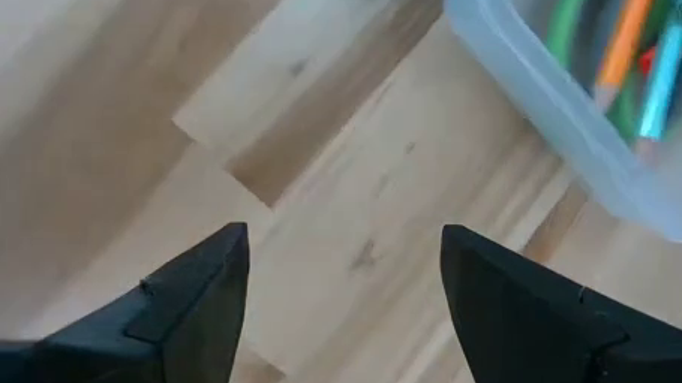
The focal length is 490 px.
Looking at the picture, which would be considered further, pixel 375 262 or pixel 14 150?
pixel 375 262

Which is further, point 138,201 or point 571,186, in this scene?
point 571,186

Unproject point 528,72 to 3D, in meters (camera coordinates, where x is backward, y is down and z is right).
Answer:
(-0.158, -0.039, 0.060)

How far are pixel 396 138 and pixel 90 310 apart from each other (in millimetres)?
116

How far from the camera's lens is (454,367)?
196 mm

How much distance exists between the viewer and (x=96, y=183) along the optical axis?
144mm

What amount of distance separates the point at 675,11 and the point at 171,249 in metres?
0.193

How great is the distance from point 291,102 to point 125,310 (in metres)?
0.109

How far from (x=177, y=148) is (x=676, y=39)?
0.177m

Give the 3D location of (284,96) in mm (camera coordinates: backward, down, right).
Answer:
(-161, -32, -19)

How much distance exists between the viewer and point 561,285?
0.258 ft

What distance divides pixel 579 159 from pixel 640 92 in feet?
0.106

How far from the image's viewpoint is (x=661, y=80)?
6.88 inches

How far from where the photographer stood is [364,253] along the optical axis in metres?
0.178

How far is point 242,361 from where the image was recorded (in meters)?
0.167

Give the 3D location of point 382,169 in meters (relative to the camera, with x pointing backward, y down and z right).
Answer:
(-0.176, -0.008, 0.015)

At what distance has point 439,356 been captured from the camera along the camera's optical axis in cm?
19.3

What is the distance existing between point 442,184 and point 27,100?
0.141m

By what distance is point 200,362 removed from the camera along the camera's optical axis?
7.1cm

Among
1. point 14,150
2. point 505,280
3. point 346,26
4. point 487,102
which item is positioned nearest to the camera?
point 505,280

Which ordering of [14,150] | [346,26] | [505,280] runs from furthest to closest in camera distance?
[346,26] > [14,150] > [505,280]

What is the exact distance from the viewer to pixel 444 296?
0.626ft

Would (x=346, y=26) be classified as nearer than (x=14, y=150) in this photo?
No
